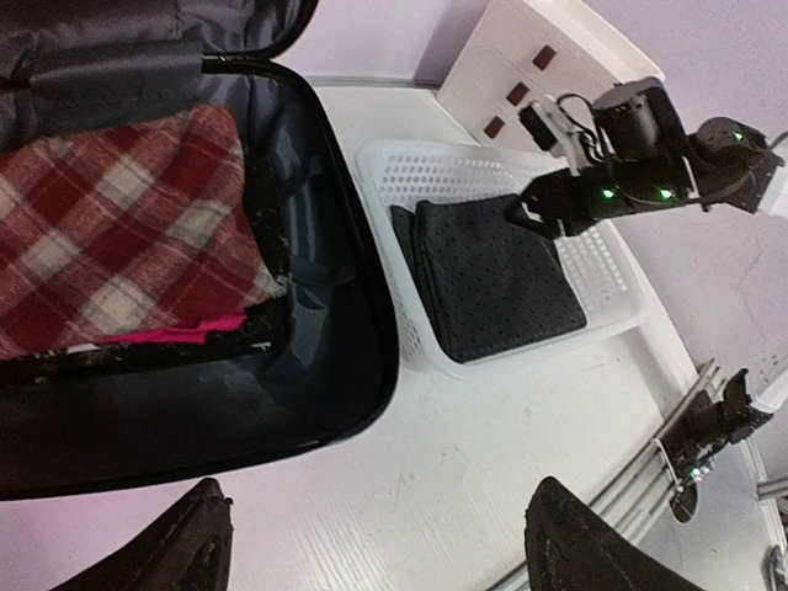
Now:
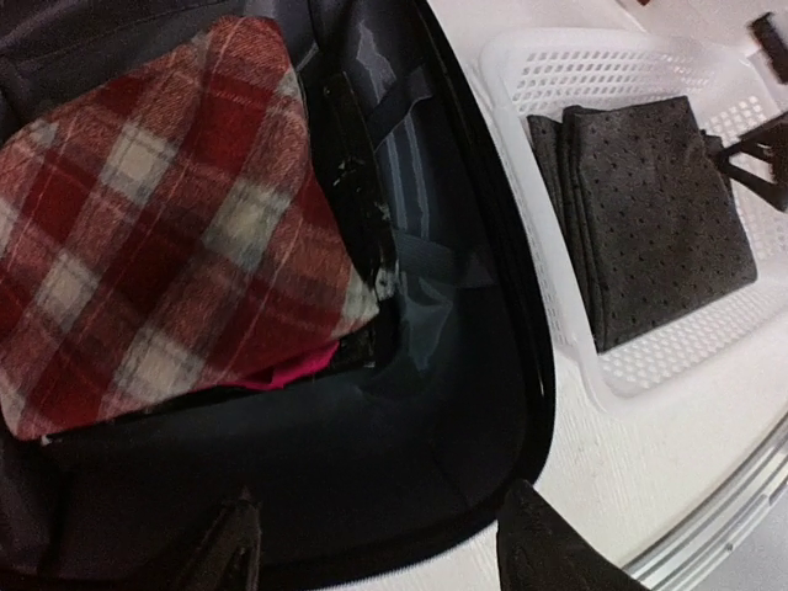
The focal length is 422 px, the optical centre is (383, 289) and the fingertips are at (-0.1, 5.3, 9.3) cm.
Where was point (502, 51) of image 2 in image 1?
[371, 152]
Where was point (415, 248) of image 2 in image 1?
[304, 266]
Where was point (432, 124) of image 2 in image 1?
[321, 192]
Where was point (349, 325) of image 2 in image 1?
[257, 294]
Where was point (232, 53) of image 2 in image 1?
[206, 124]
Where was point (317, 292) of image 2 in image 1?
[239, 267]
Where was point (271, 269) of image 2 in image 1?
[213, 246]
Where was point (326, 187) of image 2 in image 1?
[249, 220]
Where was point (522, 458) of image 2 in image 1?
[378, 399]
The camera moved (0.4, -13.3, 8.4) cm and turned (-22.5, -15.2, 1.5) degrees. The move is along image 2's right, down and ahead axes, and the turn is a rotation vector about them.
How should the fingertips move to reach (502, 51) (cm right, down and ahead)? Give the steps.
In image 1: (371, 152)
Lens distortion: too large to triangulate
Estimated depth: about 23.7 cm
Right of the camera: about 7.8 cm
Down from the camera: about -15.5 cm
Offset = (right, down, depth) - fingertips = (7.8, -15.5, 23.7) - (-0.1, 5.3, 9.3) = (7.9, -20.8, 14.4) cm
Would the fingertips close on that exact spot? no
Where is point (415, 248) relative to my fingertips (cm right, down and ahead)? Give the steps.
In image 1: (304, 266)
Lens distortion: small
With the camera's turn undone = (304, 266) rotated by (22.5, 15.2, -1.5) degrees = (413, 88)
Shift in y = 88 - 248 = -160 px
Pixels from centre = 88 - 289 = -201 px
Depth = (focal length * move down - pixels from centre * move ahead) / shift = (422 * (-13.3) - (-201) * 8.4) / (-160) = (-5612.6 - (-1688.4)) / (-160) = -3924.2 / (-160) = 24.5 cm
Right of the camera = (x - centre x) * depth / focal length = (415 - 383) * 24.5 / 422 = 1.9 cm
Down from the camera = (y - centre y) * depth / focal length = (248 - 289) * 24.5 / 422 = -2.4 cm
Offset = (right, down, depth) - fingertips = (1.9, -2.4, 24.5) - (-0.1, 5.3, 9.3) = (2.0, -7.7, 15.2) cm
Would the fingertips close on that exact spot? no
